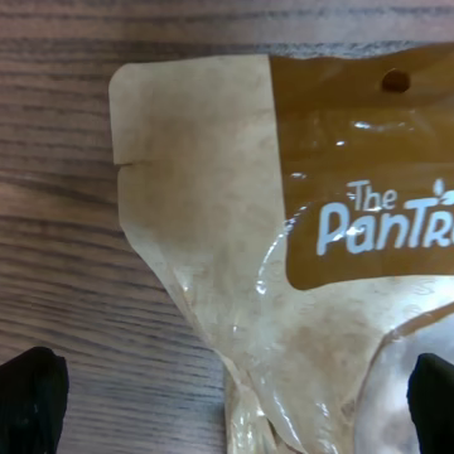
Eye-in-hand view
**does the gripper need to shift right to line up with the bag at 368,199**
yes

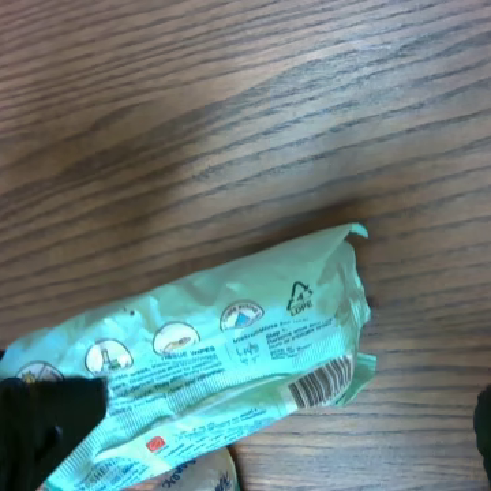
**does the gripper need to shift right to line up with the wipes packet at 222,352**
no

